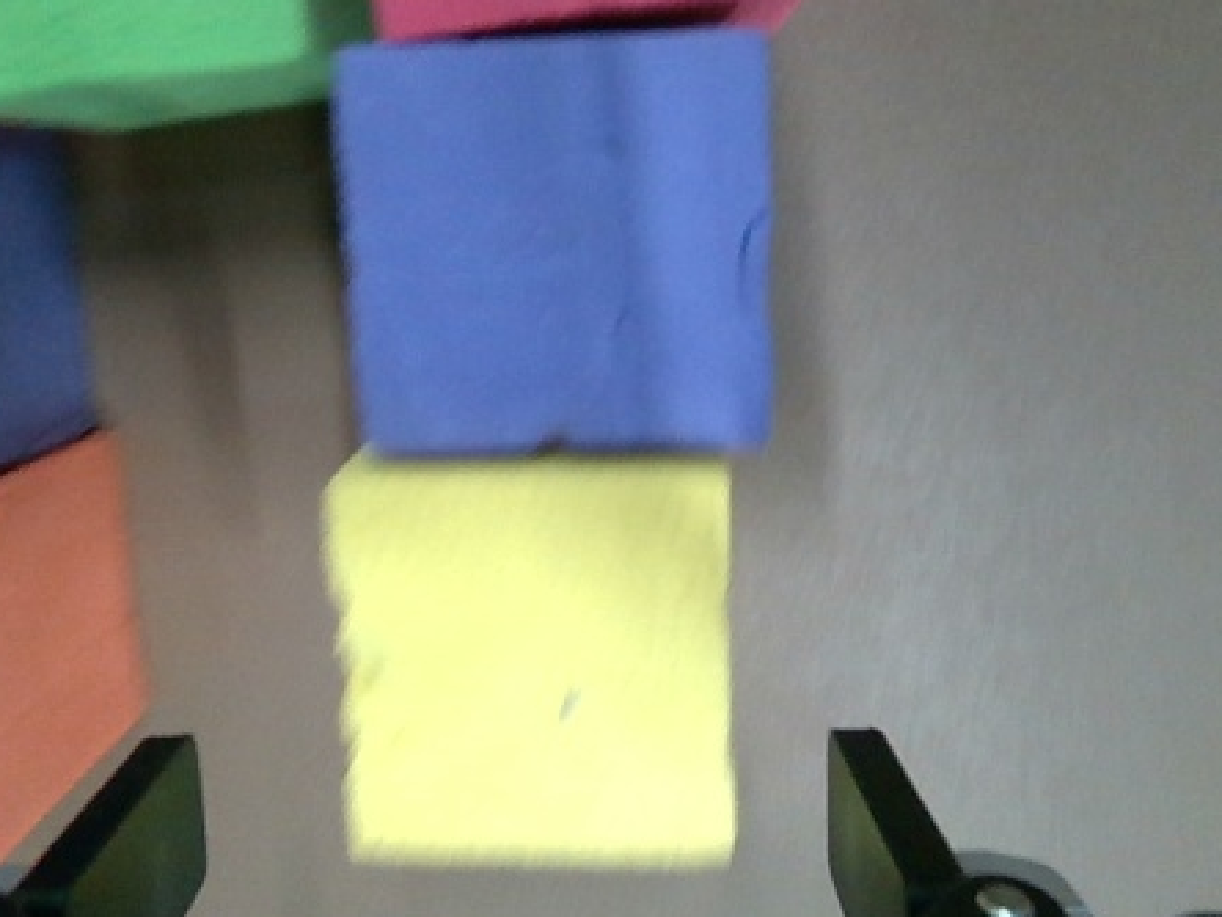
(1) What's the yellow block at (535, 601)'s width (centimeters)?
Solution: 5.7 cm
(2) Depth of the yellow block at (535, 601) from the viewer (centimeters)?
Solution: 15.6 cm
